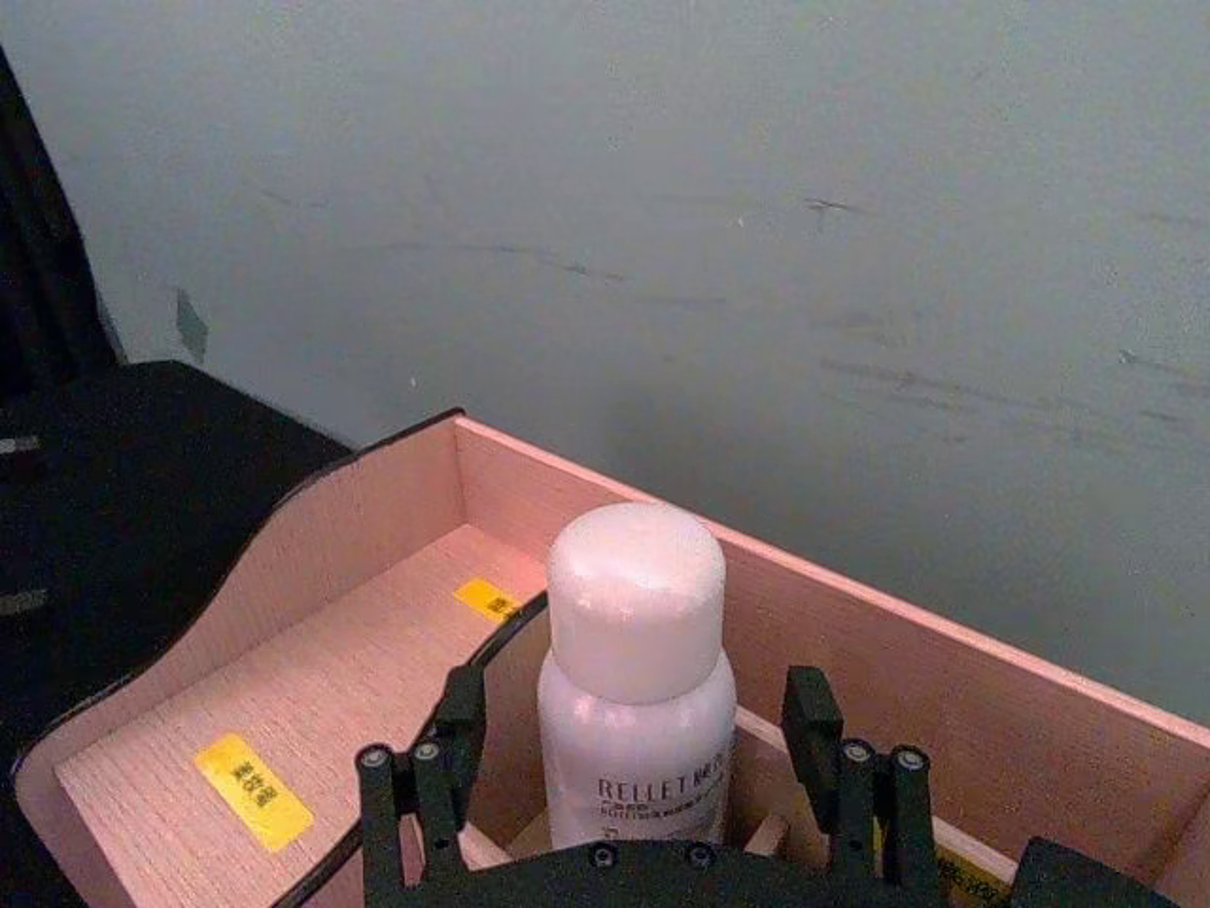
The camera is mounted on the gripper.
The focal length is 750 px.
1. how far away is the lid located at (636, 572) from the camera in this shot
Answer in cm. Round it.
roughly 14 centimeters
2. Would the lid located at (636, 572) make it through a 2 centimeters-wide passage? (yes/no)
no
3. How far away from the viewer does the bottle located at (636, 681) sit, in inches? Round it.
roughly 6 inches
